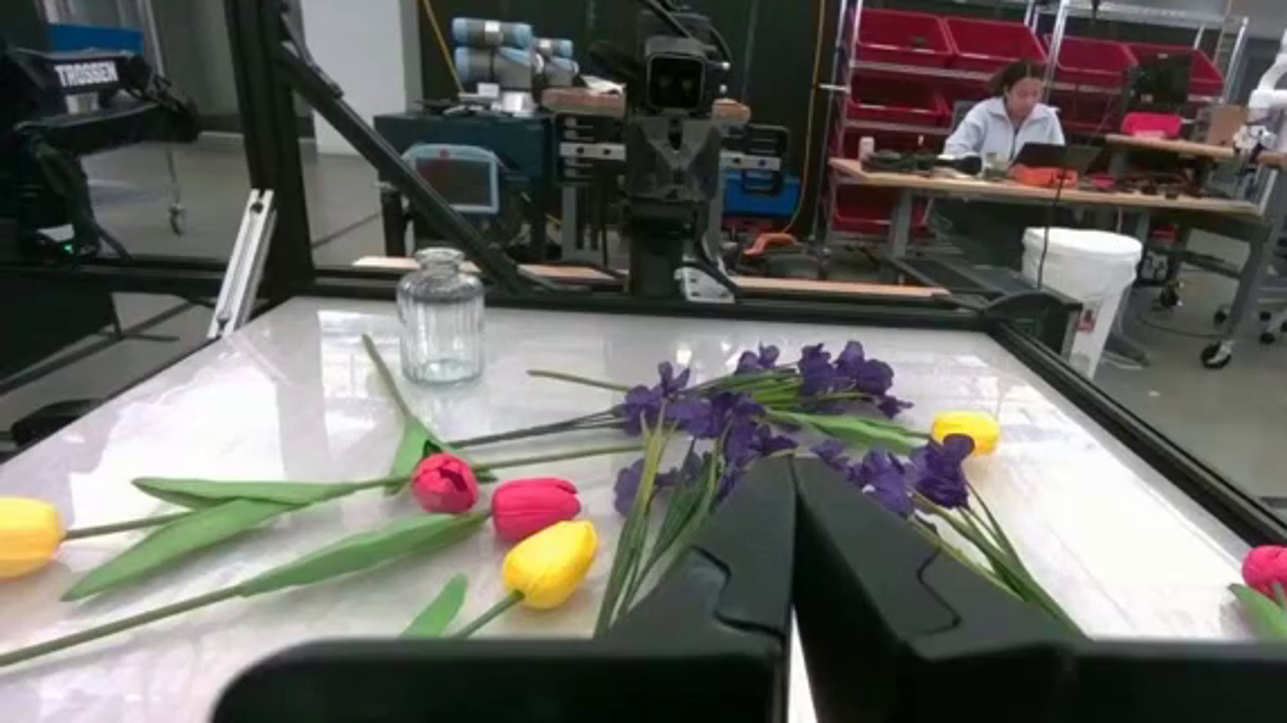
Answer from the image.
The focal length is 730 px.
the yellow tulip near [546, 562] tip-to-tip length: 4.5 cm.
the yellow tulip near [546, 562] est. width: 3.1 cm.
